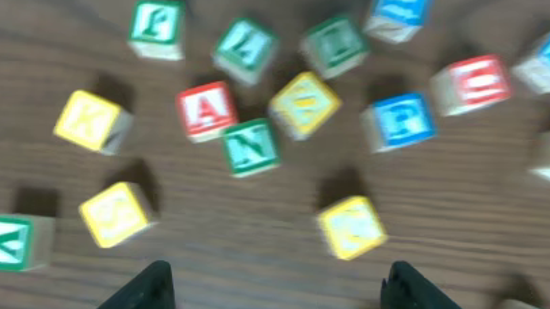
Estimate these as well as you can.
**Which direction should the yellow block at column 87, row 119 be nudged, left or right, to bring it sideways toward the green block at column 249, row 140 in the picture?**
Right

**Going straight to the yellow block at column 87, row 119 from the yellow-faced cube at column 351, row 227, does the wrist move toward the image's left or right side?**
Left

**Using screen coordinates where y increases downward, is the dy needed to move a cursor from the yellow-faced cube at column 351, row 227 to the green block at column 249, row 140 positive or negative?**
Negative

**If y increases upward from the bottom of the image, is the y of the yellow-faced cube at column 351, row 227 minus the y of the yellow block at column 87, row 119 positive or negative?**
Negative

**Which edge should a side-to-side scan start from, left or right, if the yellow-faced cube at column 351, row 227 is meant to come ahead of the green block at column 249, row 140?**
Right

